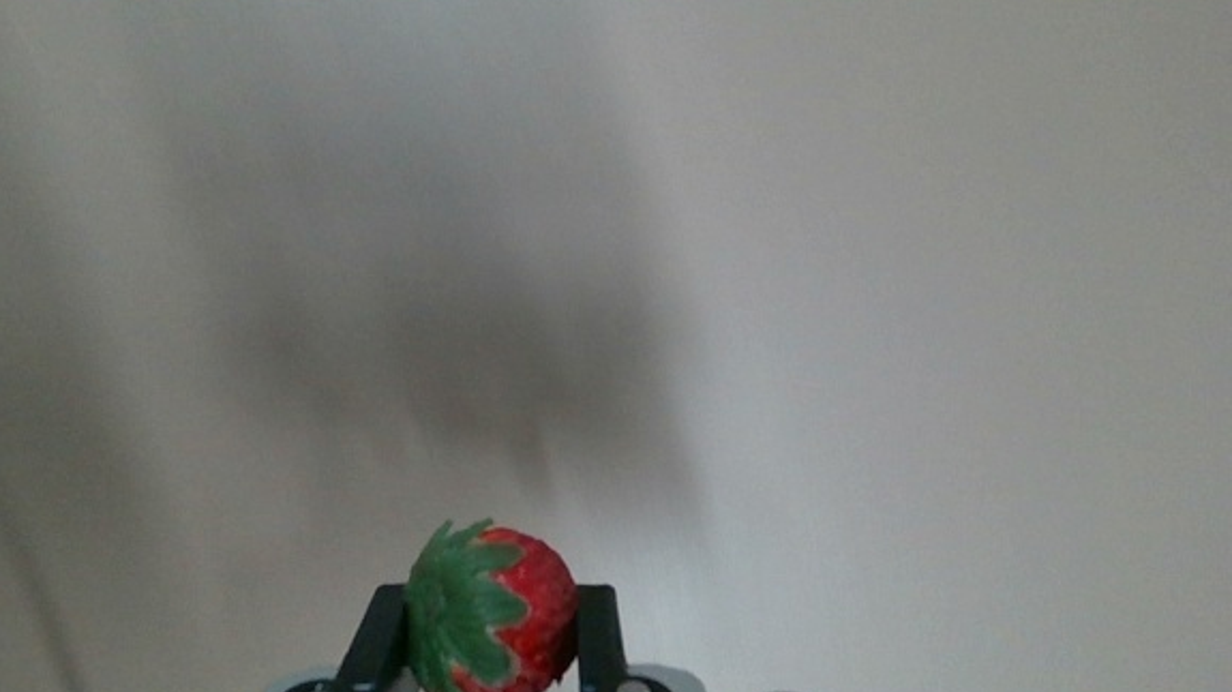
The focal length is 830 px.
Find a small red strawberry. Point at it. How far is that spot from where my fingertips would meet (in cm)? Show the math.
Where the fingertips would meet: pixel (497, 650), depth: about 16.4 cm
Small red strawberry: pixel (487, 592), depth: about 13.6 cm
Forward = object depth - fingertip depth = 13.6 - 16.4 = -2.8 cm
Right of the fingertips: about 0.0 cm
Down from the fingertips: about -2.0 cm
Total distance = sqrt(forward^2 + right^2 + down^2) = sqrt((-2.8)^2 + 0.0^2 + (-2.0)^2) = 3.4 cm
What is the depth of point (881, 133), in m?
0.224
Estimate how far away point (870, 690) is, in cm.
21.8
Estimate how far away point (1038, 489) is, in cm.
21.9
